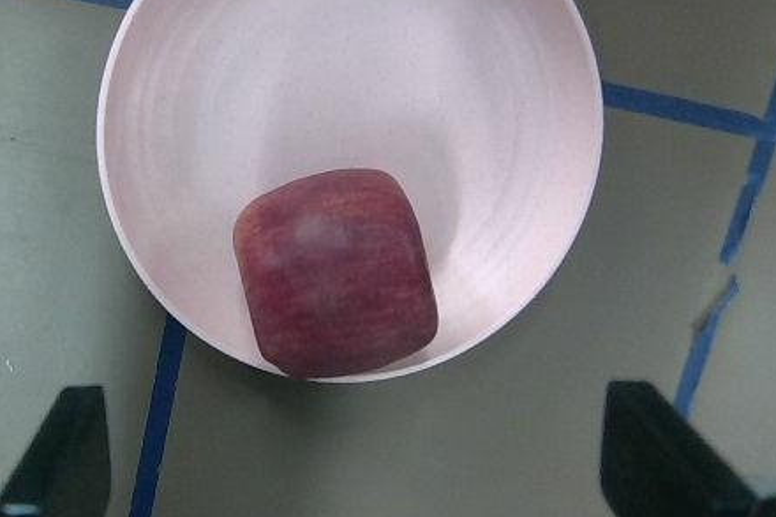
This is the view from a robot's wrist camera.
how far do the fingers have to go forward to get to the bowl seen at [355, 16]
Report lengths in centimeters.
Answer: 19.2 cm.
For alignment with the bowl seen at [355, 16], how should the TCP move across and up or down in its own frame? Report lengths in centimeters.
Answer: Right: 0.9 cm; up: 7.7 cm.
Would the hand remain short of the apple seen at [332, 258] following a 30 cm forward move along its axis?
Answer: Nope.
